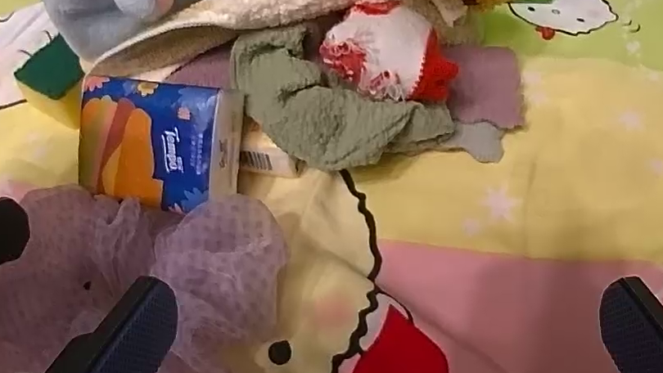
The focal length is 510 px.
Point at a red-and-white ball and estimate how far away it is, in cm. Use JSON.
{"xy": [385, 48], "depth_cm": 18.7}
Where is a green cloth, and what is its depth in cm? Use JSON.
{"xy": [336, 106], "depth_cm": 20.2}
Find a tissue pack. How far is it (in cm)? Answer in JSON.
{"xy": [156, 146], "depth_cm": 18.4}
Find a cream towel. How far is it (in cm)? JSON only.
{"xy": [263, 6], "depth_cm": 19.6}
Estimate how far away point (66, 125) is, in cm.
25.1
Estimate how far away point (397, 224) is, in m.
0.201
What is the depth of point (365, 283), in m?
0.173
